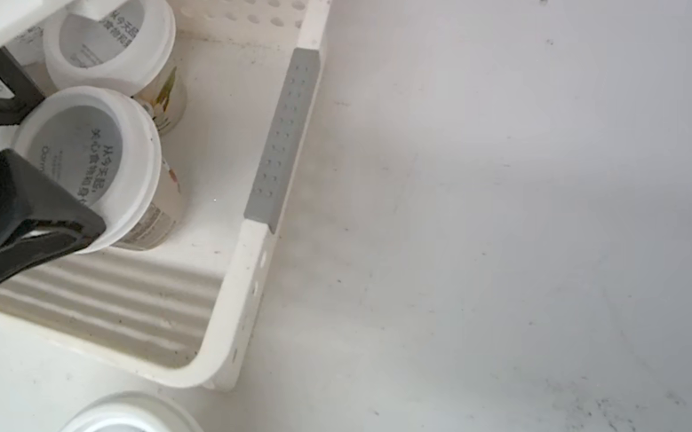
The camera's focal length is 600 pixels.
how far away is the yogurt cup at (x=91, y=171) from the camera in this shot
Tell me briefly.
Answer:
The depth is 23.9 cm.
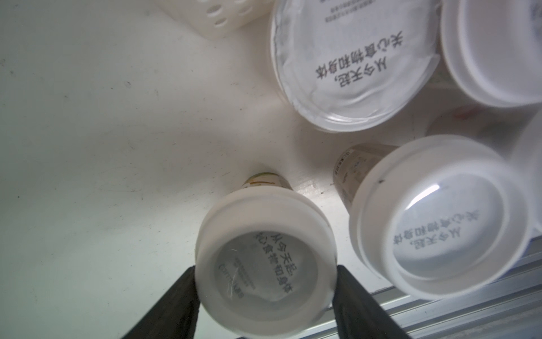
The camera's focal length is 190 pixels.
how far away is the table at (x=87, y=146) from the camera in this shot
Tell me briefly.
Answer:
The depth is 14.5 cm.
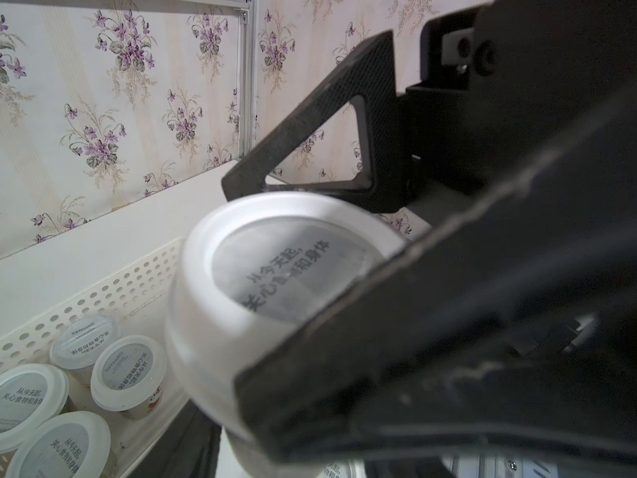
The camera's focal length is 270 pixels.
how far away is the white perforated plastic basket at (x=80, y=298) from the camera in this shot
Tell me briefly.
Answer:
The depth is 31.4 cm.
